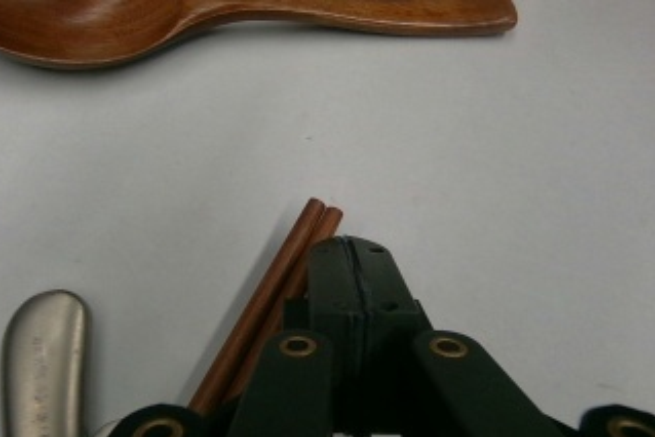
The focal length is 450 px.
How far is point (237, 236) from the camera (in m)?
0.120
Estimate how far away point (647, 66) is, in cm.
16.6
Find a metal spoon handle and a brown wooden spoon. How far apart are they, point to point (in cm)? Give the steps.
Metal spoon handle: at (48, 331), depth ≈ 9.9 cm
Brown wooden spoon: at (56, 33), depth ≈ 12.1 cm
Gap across the image ≈ 7.8 cm
Depth gap = 12.1 - 9.9 = 2.2 cm
Straight-line distance = √(gap across the image² + depth gap²) = √(7.8² + 2.2²) = 8.1 cm
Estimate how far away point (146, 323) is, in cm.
10.8
